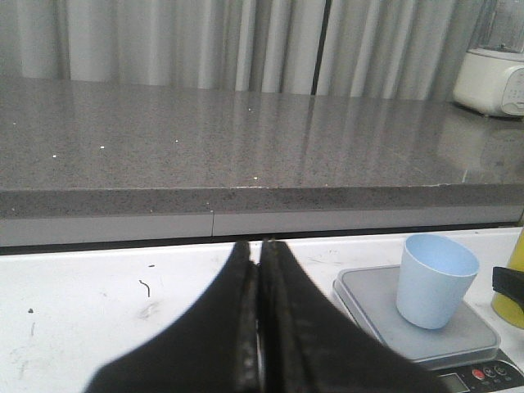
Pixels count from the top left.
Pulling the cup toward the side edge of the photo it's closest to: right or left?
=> right
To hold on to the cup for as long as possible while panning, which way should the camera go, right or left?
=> right
